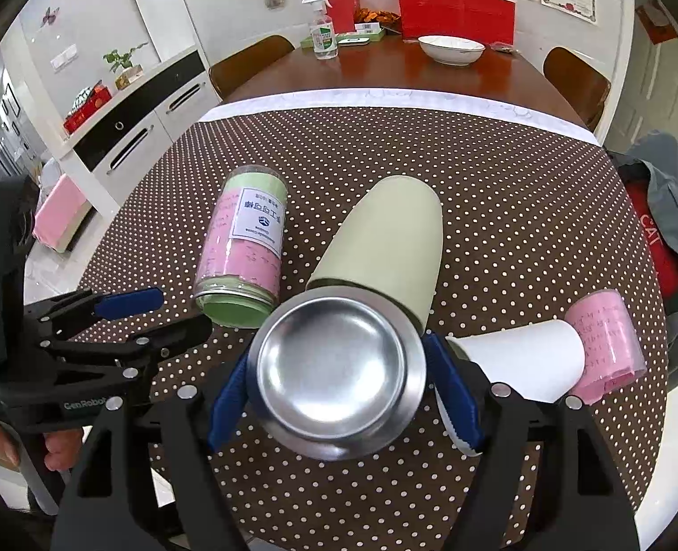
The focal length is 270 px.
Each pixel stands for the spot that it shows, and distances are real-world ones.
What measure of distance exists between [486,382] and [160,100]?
4.841 feet

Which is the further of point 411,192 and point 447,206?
point 447,206

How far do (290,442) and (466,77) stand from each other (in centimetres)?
63.3

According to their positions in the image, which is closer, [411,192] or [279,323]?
[279,323]

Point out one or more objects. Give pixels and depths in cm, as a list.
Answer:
- steel cup (337, 378): 7.9 cm
- bench (520, 204): 22.9 cm

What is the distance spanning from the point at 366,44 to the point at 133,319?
916 millimetres

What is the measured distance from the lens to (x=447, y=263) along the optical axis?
21.4 centimetres

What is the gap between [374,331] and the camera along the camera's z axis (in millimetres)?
84

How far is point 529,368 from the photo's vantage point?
0.359 ft

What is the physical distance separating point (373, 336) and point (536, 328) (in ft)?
0.391

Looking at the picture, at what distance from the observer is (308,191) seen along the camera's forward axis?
28.6cm

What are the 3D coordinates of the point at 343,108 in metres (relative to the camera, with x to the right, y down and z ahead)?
(0.006, -0.264, 0.379)

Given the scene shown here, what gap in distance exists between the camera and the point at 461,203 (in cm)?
24.2

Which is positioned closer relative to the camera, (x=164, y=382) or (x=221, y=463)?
(x=221, y=463)

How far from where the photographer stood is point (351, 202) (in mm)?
266

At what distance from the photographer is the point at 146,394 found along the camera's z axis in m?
0.084

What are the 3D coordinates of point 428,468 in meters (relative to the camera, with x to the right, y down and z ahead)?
(0.058, 0.128, 0.142)

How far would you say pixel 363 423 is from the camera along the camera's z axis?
72 millimetres
